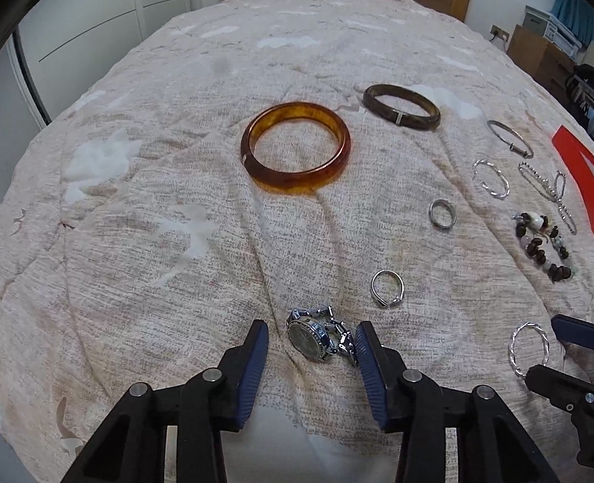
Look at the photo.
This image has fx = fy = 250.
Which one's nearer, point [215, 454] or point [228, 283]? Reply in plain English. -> It looks like point [215, 454] is nearer.
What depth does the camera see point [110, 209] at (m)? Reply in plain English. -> About 0.144 metres.
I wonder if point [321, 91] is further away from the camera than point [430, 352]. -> yes
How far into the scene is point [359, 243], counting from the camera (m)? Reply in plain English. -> Looks like 0.132 metres.
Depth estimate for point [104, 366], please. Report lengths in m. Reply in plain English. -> Roughly 0.095 metres from the viewpoint.
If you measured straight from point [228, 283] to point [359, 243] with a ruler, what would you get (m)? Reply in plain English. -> About 0.072 metres, straight-line.
